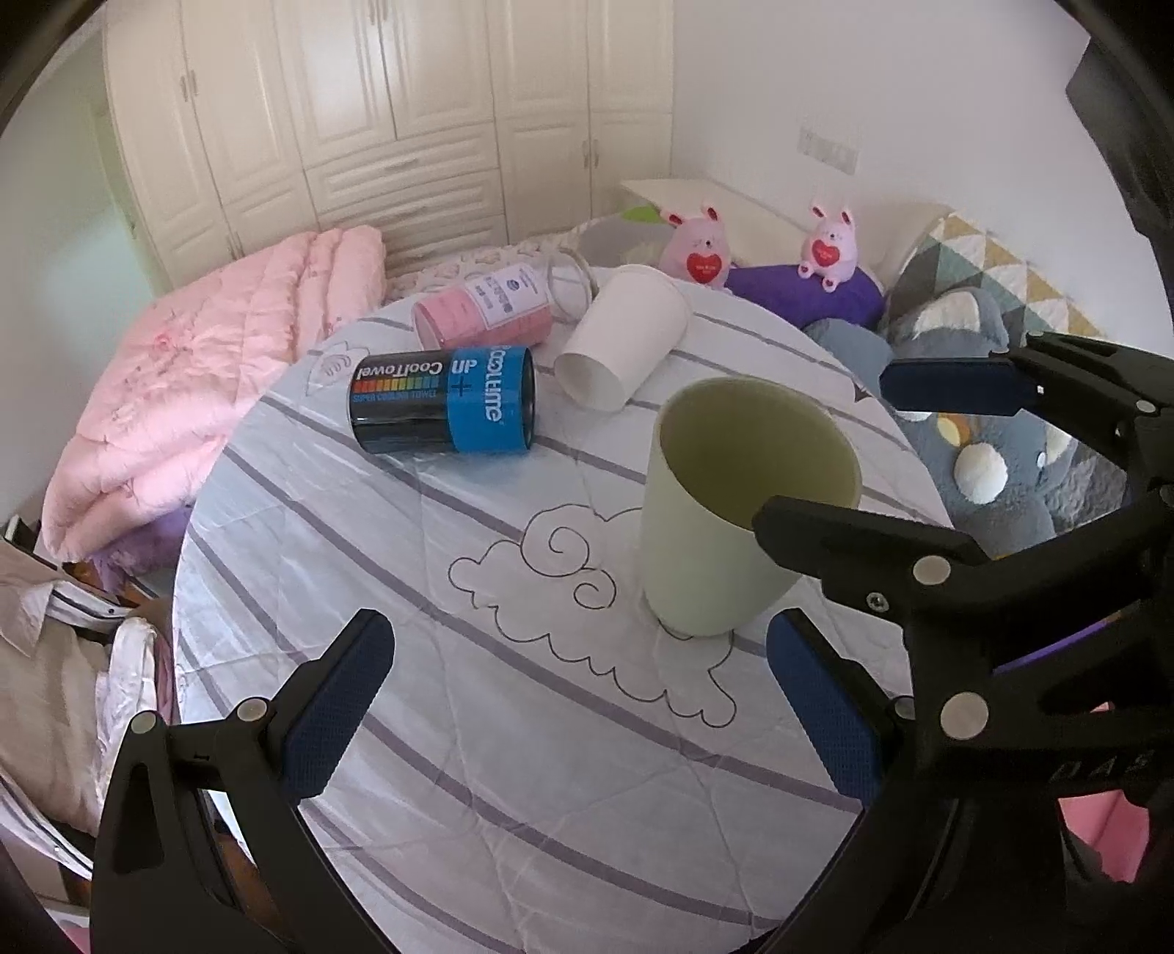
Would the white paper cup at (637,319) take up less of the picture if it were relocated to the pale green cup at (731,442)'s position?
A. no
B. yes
A
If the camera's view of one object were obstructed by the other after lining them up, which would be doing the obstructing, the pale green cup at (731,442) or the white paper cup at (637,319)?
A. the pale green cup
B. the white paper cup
A
